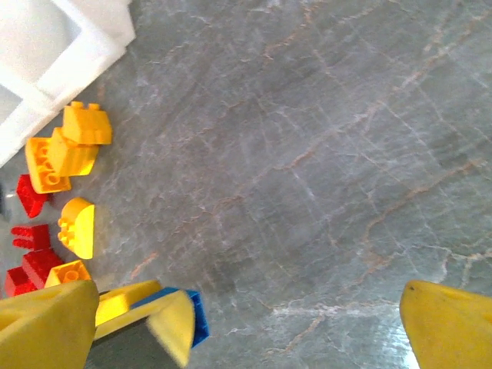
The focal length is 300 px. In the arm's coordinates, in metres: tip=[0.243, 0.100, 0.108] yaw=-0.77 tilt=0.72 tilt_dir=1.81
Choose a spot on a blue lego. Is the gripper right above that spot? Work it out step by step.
Blue lego: at (202, 332)
Going straight down, the gripper lands at: (349, 231)
Offset right in the image ≈ -0.077 m
Offset up in the image ≈ -0.069 m
Image right, in the arm's axes = (cos(yaw), sin(yaw)) = (cos(-0.77), sin(-0.77)) = (0.718, -0.696)
Image up, in the arm's axes = (-sin(yaw), cos(yaw)) = (0.696, 0.718)
Move = offset right × image right + offset up × image up = -0.077 × (0.718, -0.696) + (-0.069) × (0.696, 0.718) = (-0.103, 0.004) m
Goal = tip + move = (0.243, 0.100) + (-0.103, 0.004) = (0.140, 0.104) m
Length of the move = √((-0.103)² + 0.004²) = 0.103 m
Lined up (within 0.02 m)? 0.103 ≥ 0.02, so no
